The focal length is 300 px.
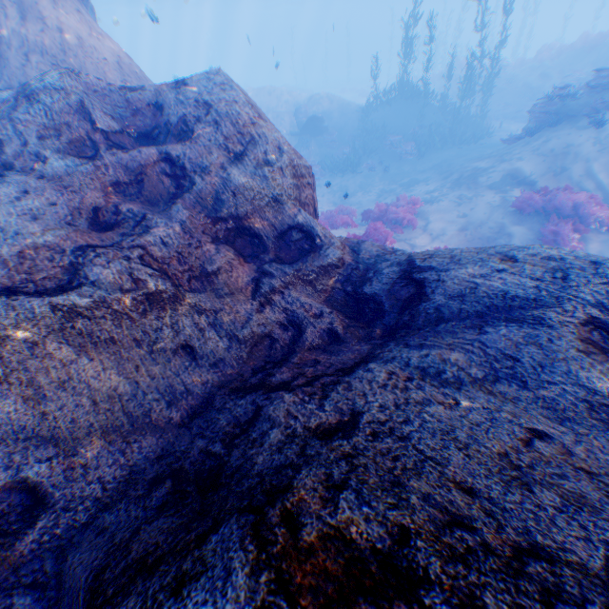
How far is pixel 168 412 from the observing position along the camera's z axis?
294 cm

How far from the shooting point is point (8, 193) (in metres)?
3.95

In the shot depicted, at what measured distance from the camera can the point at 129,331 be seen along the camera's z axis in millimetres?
3316

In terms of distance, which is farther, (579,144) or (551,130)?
(551,130)

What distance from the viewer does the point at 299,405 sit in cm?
271

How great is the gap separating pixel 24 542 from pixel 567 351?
451 cm

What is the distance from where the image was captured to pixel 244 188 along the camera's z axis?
469 centimetres

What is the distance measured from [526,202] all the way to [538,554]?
464 inches

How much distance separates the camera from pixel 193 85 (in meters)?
5.67

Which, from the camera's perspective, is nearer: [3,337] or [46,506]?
[46,506]

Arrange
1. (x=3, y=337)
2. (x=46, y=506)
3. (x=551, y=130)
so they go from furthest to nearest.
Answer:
1. (x=551, y=130)
2. (x=3, y=337)
3. (x=46, y=506)

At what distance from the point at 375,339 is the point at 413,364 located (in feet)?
2.68

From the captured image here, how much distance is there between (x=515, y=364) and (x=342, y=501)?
91.4 inches

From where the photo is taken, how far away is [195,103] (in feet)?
17.6

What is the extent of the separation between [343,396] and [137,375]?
2049 mm

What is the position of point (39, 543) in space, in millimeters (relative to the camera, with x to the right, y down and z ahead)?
(-1775, 1603, 2039)

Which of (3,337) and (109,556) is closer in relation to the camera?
(109,556)

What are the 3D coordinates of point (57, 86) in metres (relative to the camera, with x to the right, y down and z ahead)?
(-4.13, -3.65, 5.09)

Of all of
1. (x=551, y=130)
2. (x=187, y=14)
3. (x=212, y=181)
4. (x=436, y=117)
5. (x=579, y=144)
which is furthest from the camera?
(x=187, y=14)

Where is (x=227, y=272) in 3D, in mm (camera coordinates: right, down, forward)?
(-1057, -440, 4203)

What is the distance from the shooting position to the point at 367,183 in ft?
60.2

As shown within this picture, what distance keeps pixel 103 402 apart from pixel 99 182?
3.48 m

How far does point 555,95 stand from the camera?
12.3m
